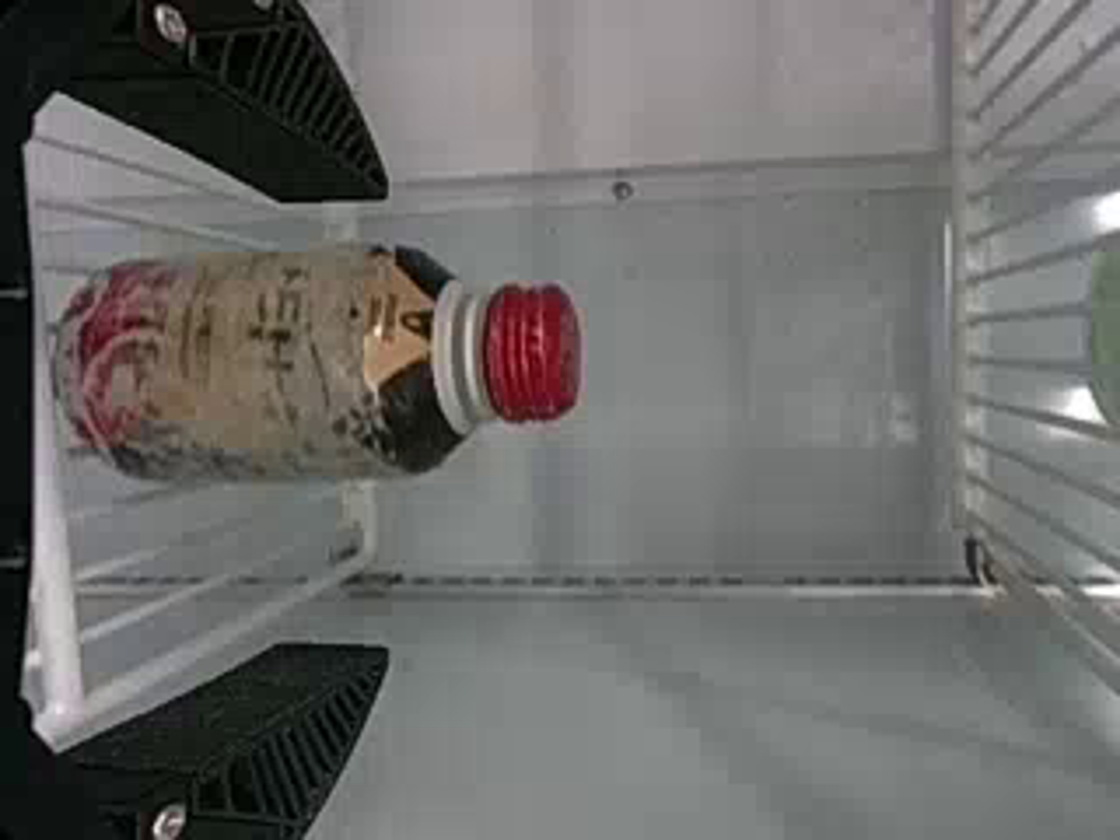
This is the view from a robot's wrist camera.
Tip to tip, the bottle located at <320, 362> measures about 0.134 m.
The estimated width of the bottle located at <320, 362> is 0.058 m.
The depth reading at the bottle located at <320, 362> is 0.184 m.
